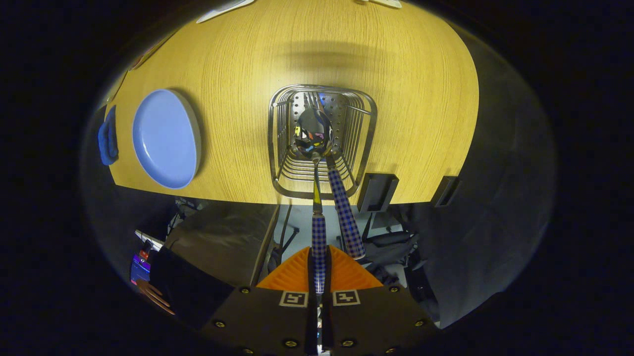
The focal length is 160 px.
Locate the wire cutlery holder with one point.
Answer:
(278, 148)

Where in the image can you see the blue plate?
(166, 139)

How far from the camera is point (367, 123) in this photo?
0.673ft

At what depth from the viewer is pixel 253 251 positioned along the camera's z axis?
0.335 metres

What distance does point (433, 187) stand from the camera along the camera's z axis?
10.76 inches

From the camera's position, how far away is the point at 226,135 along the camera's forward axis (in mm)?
208

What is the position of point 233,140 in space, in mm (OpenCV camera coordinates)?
(-133, -76, 214)

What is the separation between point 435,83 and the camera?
0.151 m

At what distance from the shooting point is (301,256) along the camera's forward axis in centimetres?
12.0

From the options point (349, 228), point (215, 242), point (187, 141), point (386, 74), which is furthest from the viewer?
point (215, 242)

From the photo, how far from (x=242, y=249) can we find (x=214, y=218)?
16.4cm

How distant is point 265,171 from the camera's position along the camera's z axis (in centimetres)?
25.0

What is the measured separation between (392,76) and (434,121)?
10.5 cm

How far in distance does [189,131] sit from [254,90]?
13.4 centimetres

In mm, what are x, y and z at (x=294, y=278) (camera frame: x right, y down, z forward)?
(-17, 70, 88)

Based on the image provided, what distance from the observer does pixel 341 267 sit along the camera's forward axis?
10.0 centimetres

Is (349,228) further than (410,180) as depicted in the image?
No

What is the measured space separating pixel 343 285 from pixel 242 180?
246 mm

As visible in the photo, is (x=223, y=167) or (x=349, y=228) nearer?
(x=349, y=228)
